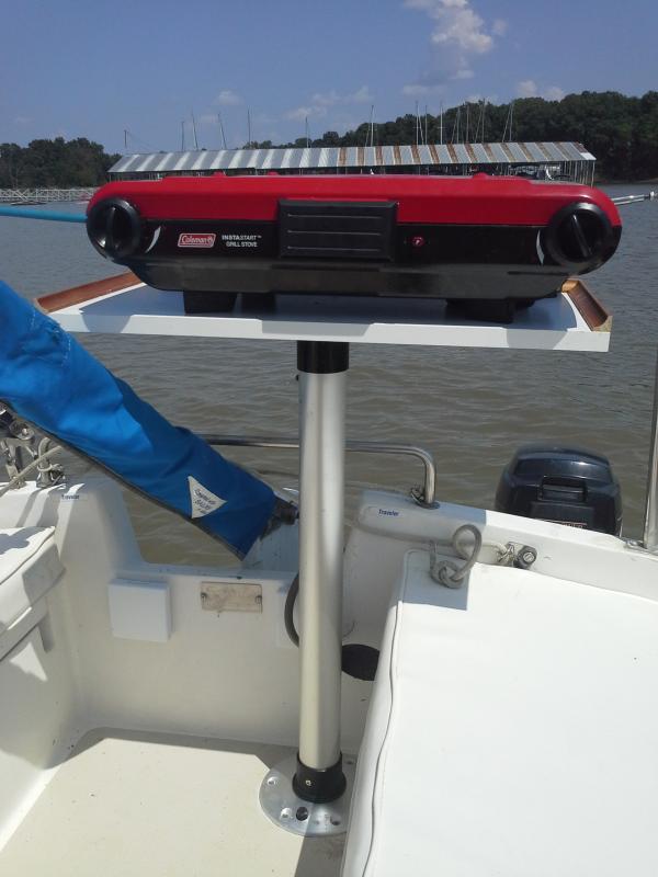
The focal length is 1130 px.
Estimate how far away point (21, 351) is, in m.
1.88
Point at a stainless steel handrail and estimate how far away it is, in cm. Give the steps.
Location: (350, 446)
Edges: (201, 433), (435, 473)
Span in pixels = √((435 - 201)² + (473 - 433)²) = 237 px
Physical span ≈ 46.6 cm
Distance = focal length × physical span / span in pixels = 1130 × 46.6 / 237 = 222.2 cm
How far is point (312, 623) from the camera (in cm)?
201.5
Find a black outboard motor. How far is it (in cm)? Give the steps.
Location: (562, 488)
Edges: (502, 474), (621, 502)
Span in pixels = √((621 - 502)² + (502 - 474)²) = 122 px
Physical span ≈ 28.5 cm
Distance = focal length × physical span / span in pixels = 1130 × 28.5 / 122 = 264.0 cm
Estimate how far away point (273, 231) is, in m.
1.63
